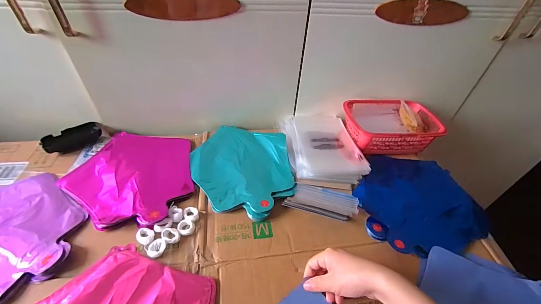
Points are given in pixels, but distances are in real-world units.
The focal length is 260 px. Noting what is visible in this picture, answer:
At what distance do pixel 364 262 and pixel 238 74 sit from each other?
55.9 centimetres

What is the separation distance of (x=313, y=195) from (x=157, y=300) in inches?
11.97

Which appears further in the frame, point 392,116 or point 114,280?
point 392,116

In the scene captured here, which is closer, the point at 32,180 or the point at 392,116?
the point at 32,180

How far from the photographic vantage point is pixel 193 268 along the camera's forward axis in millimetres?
408

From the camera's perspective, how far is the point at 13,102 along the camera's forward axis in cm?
89.6

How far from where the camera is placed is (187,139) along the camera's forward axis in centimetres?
63.2

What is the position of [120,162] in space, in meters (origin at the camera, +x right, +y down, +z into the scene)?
(-0.319, 0.023, 0.556)

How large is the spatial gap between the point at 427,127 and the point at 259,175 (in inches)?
17.18

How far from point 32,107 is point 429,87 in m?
1.330

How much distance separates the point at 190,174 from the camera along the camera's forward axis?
53.5 cm

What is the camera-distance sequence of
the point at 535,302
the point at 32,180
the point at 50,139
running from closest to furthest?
1. the point at 535,302
2. the point at 32,180
3. the point at 50,139

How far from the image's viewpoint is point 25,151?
581mm

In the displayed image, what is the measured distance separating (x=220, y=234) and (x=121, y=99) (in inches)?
15.27

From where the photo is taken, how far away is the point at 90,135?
62.8 centimetres

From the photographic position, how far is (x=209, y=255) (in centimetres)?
42.4

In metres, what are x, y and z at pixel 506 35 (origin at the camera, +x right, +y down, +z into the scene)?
(0.527, -0.261, 0.583)

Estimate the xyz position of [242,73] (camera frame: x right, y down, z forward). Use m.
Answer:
(-0.076, -0.217, 0.716)

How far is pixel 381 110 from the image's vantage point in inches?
27.31

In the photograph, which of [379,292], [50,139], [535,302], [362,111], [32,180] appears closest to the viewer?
[379,292]

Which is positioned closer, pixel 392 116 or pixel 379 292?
pixel 379 292

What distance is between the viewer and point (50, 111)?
99.4 centimetres

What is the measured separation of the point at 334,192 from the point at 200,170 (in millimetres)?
277
